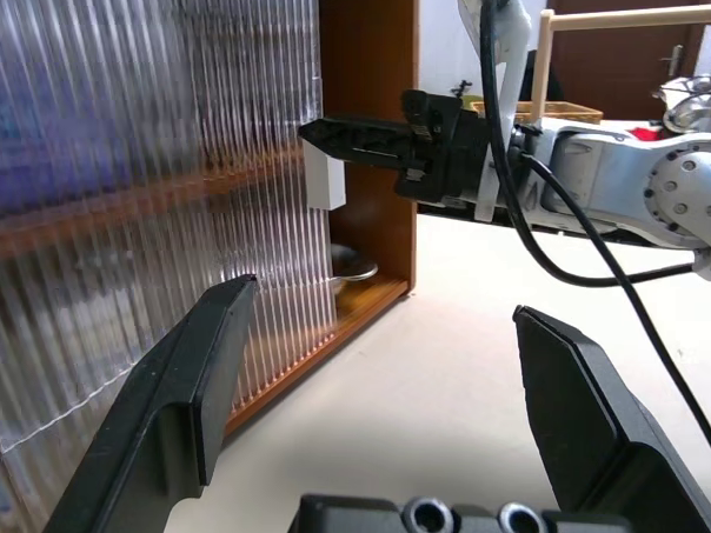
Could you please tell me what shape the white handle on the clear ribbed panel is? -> The white handle is a rectangular block.
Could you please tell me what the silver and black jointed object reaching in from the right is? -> It is a robot arm with a black gripper on its end.
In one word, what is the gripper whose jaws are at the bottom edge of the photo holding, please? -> Nothing
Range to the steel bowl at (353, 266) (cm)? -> 48.7
